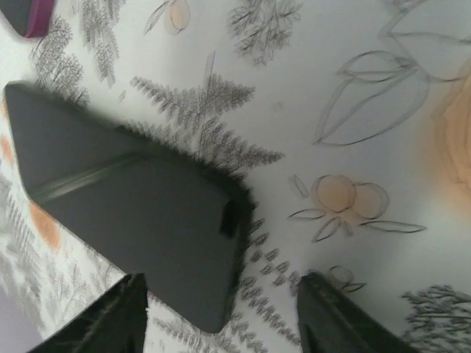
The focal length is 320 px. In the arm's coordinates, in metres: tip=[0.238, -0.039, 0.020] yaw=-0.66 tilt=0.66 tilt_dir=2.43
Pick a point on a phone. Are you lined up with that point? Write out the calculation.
Phone: at (28, 14)
Going straight down, the gripper lands at: (251, 263)
Error right in the picture ≈ -0.106 m
Error up in the picture ≈ 0.081 m
Picture right, in the arm's axes = (cos(yaw), sin(yaw)) = (cos(-0.66), sin(-0.66)) = (0.790, -0.613)
Picture up, in the arm's axes = (-sin(yaw), cos(yaw)) = (0.613, 0.790)
Move = error right · picture right + error up · picture up = -0.106 · (0.790, -0.613) + 0.081 · (0.613, 0.790) = (-0.034, 0.129) m
New position = tip + move = (0.238, -0.039) + (-0.034, 0.129) = (0.204, 0.090) m
Distance to move = √((-0.034)² + 0.129²) = 0.133 m
Lined up (within 0.02 m)? 0.133 ≥ 0.02, so no
